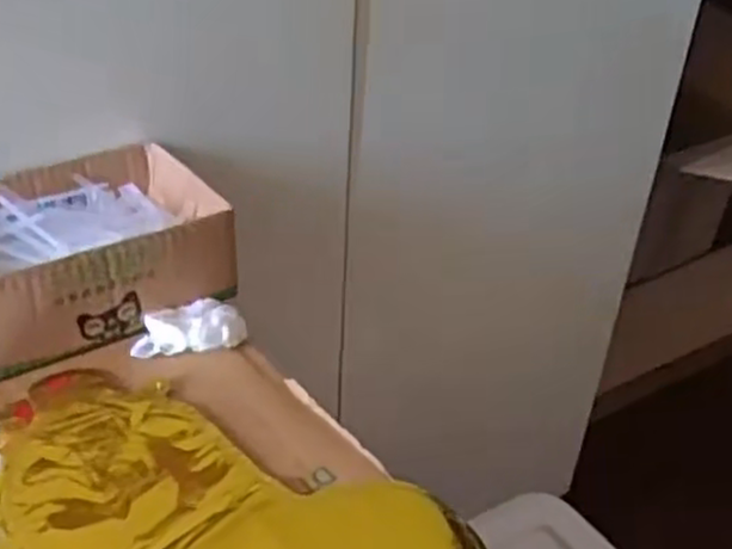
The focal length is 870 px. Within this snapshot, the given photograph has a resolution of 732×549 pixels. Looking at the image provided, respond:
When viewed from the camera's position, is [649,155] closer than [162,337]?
No

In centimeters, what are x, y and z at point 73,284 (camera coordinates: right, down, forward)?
(-17.6, 0.6, 51.5)

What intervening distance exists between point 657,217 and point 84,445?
1180 mm

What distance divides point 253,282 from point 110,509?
44.3 centimetres

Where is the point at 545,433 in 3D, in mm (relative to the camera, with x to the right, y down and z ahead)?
(251, 224, 1224)

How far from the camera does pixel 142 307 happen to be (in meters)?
0.550

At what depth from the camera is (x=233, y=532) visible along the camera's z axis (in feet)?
1.374

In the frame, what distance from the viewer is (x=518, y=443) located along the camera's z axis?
121.1 centimetres

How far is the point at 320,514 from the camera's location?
429 millimetres

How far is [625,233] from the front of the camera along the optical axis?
1.125 metres

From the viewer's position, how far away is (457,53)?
3.495 ft

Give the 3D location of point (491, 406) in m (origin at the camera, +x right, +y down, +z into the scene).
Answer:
(0.170, 0.179, 1.184)

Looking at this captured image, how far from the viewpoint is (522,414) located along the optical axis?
119.9 cm

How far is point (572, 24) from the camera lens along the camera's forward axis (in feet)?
3.418

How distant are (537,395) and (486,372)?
8.5 centimetres

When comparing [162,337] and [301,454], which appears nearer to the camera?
[301,454]

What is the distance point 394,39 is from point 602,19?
0.804ft

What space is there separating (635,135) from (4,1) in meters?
0.740

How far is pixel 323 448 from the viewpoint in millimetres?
479

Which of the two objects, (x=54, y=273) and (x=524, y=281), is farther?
(x=524, y=281)

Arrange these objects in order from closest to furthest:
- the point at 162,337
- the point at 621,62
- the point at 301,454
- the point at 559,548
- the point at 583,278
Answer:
the point at 301,454
the point at 162,337
the point at 559,548
the point at 621,62
the point at 583,278

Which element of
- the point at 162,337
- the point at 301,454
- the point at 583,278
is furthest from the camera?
the point at 583,278

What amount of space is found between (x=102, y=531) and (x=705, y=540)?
1638 mm
